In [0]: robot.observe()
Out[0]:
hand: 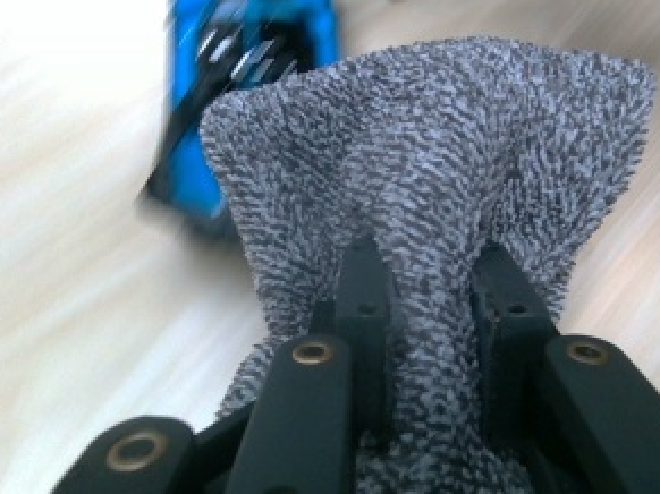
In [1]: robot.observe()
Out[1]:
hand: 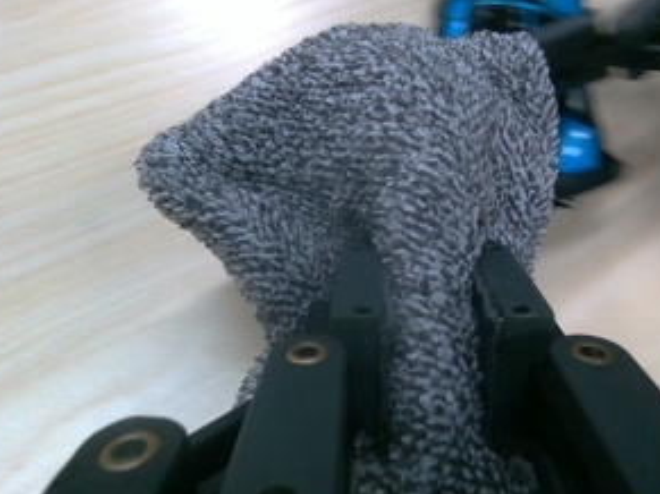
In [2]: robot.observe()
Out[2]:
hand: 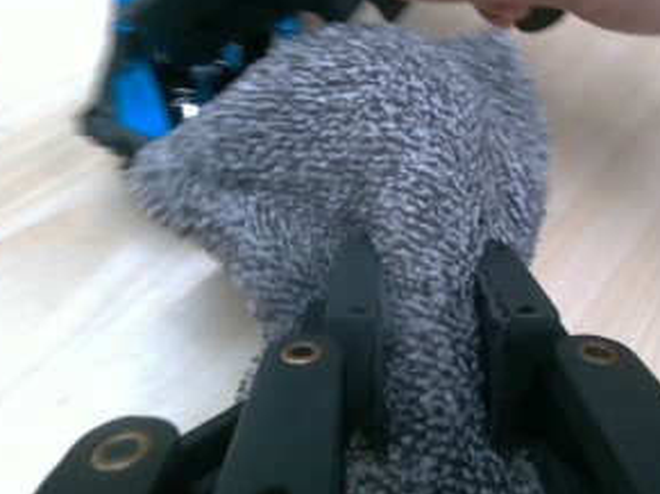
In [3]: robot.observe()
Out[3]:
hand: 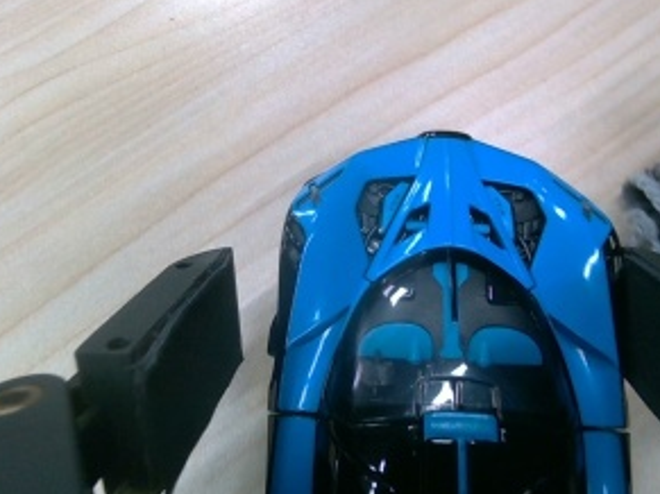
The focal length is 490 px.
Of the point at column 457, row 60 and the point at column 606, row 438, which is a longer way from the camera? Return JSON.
{"result": "point at column 457, row 60"}
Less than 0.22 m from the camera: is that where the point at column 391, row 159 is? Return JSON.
{"result": true}
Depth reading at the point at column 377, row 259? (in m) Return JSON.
{"result_m": 0.081}
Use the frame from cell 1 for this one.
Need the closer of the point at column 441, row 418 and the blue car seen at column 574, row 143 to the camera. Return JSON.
{"result": "point at column 441, row 418"}
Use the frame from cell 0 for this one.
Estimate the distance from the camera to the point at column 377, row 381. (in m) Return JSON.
{"result_m": 0.075}
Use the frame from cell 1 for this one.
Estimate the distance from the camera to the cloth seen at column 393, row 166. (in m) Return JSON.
{"result_m": 0.087}
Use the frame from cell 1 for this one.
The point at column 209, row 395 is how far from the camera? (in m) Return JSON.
{"result_m": 0.156}
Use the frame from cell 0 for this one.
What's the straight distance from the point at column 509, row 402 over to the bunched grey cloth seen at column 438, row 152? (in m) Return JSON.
{"result_m": 0.046}
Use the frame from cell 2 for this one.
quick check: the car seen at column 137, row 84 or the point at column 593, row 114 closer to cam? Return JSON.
{"result": "car seen at column 137, row 84"}
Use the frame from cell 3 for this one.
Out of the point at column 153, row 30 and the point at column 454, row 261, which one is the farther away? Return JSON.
{"result": "point at column 153, row 30"}
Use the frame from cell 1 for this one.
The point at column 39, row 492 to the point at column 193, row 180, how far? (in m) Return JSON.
{"result_m": 0.107}
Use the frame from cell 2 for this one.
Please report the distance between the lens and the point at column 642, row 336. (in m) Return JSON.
{"result_m": 0.180}
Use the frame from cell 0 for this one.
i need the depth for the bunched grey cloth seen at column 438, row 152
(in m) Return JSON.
{"result_m": 0.091}
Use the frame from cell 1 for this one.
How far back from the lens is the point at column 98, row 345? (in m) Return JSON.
{"result_m": 0.160}
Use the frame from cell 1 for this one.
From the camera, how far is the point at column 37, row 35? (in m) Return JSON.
{"result_m": 0.212}
